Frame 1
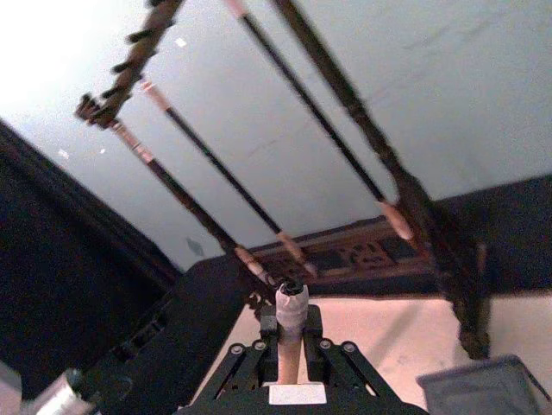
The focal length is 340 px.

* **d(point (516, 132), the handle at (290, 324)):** 0.327 m
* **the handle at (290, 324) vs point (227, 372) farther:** the handle at (290, 324)
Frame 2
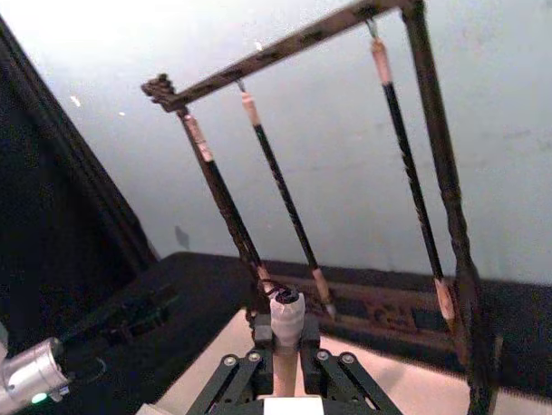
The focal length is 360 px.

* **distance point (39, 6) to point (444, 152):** 0.883 m
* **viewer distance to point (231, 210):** 0.396 m
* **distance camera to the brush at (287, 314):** 0.142 m
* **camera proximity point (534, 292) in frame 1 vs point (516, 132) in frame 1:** point (534, 292) in frame 1
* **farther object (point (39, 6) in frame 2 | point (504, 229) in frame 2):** point (39, 6) in frame 2
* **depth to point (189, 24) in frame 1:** 0.430 m
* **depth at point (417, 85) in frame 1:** 0.350 m
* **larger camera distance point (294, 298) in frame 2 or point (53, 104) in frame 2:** point (53, 104) in frame 2
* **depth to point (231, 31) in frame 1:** 0.408 m
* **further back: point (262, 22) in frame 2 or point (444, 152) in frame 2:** point (262, 22) in frame 2
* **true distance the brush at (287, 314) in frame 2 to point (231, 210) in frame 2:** 0.263 m
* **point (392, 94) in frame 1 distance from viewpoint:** 0.371 m
